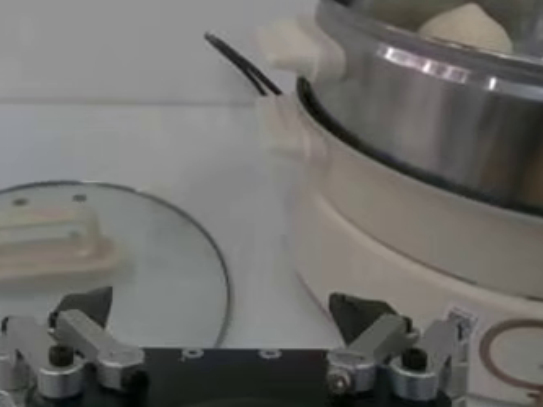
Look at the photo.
Camera-to-cream handle at (46, 259) range?
=> 14.7 inches.
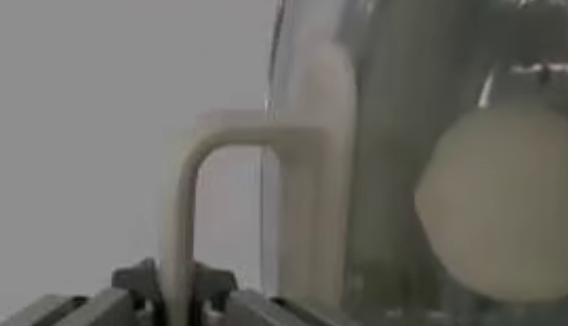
Camera-to-spot at (234, 7) range?
=> 17.6 inches.
